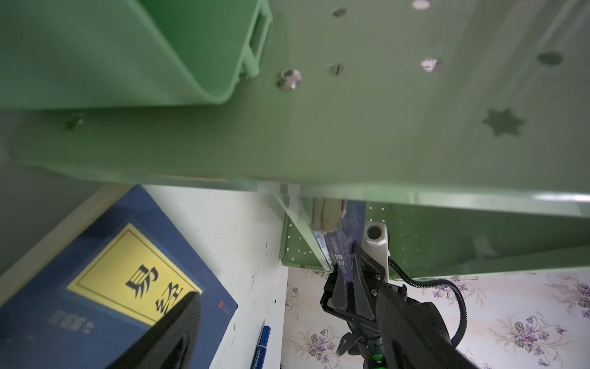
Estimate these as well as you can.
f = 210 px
If I want to set a napkin beside the blue-and-white marker pen at 261,349 on the side facing the navy book at 117,277, which side of the blue-and-white marker pen at 261,349 is that in the image, left or right?
Left.
If this image were rotated 180 degrees, which side of the blue-and-white marker pen at 261,349 would the gripper be on, left or right?
Left.
To drag a selection box from the center of the navy book at 117,277 to the center of the blue-and-white marker pen at 261,349 in top-origin pixel coordinates, would the y displacement be positive or negative?
Positive.
After applying np.flipud to the image, which would appear higher, the navy book at 117,277 or the blue-and-white marker pen at 261,349?
The blue-and-white marker pen.
